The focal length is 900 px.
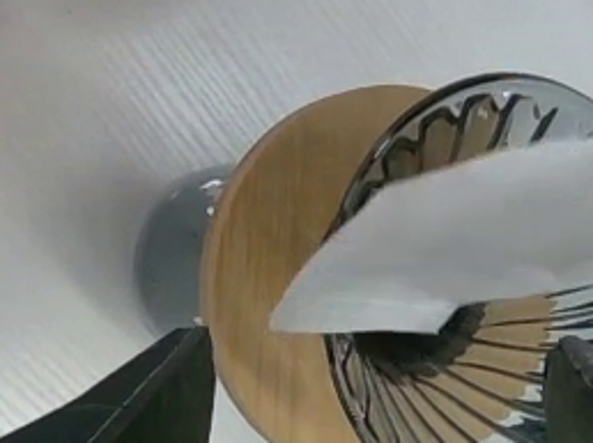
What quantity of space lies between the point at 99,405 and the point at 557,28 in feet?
1.375

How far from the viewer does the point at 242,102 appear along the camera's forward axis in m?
0.398

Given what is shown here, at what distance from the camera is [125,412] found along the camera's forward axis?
4.23 inches

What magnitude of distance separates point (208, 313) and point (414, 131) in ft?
0.258

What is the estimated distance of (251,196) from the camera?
24.9 cm

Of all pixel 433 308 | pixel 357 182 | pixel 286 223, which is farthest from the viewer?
pixel 286 223

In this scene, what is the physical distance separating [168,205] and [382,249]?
231 millimetres

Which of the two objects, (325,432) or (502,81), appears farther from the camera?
(325,432)

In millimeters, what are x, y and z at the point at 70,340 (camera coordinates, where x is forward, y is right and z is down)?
(365, -90, 48)

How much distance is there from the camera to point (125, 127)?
1.233ft

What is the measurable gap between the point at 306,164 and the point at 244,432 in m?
0.181

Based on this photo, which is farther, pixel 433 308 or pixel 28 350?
pixel 28 350

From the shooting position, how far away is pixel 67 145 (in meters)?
0.366

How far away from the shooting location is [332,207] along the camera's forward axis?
0.258 m

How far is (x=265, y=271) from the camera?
25.0cm

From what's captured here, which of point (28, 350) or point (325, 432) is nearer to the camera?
point (325, 432)

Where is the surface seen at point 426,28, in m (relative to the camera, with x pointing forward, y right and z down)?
(0.440, 0.064, -0.095)

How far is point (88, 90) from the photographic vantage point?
1.214ft

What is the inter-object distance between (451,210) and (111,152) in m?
0.238

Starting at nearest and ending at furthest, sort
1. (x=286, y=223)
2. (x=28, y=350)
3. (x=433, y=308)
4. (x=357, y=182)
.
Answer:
(x=433, y=308) → (x=357, y=182) → (x=286, y=223) → (x=28, y=350)

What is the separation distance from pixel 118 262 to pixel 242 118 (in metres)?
0.083

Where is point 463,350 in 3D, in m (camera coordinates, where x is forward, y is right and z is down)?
(0.274, 0.052, 0.040)

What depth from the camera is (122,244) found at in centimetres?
37.5
